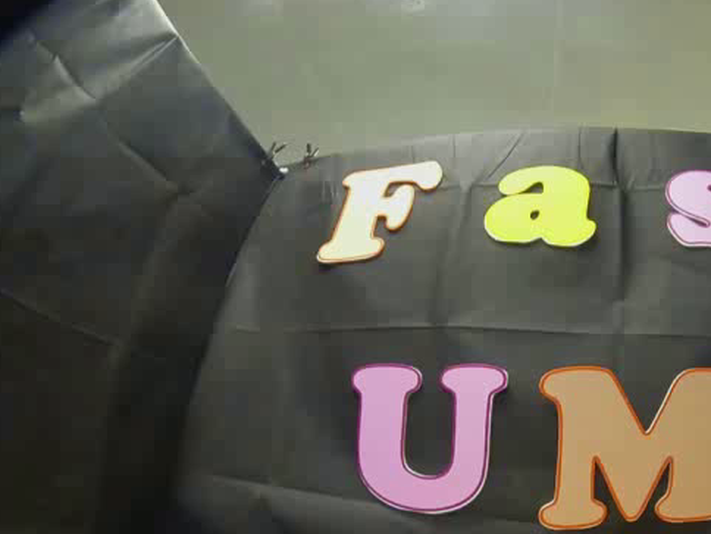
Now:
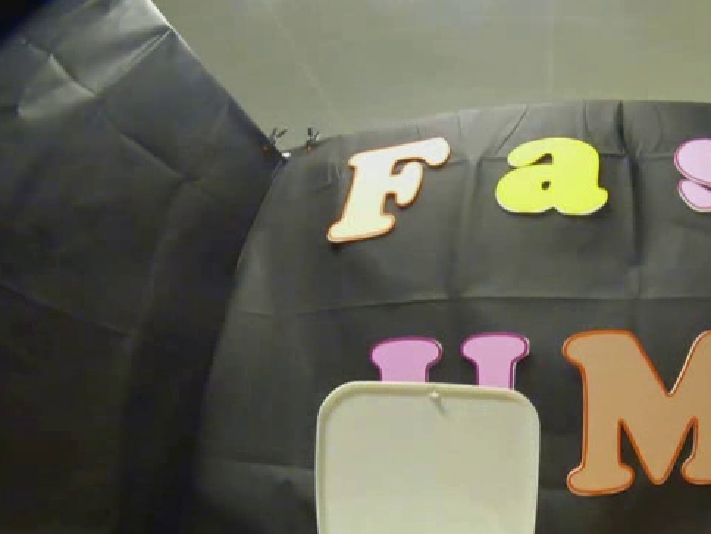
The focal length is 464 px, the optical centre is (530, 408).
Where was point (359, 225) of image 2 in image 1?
[348, 248]
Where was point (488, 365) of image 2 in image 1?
[466, 396]
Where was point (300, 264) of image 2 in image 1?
[289, 282]
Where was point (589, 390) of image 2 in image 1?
[565, 426]
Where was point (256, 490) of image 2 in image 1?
[233, 505]
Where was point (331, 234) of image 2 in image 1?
[320, 255]
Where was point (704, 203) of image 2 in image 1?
[692, 238]
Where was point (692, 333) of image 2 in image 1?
[672, 371]
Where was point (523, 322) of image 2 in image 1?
[503, 354]
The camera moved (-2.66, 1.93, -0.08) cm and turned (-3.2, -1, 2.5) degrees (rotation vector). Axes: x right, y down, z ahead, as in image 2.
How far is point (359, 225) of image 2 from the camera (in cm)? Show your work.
In image 1: (348, 248)
Lens distortion: too large to triangulate
Estimated depth: about 87.3 cm
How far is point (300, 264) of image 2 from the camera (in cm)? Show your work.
In image 1: (289, 282)
Lens distortion: too large to triangulate
Estimated depth: about 87.3 cm
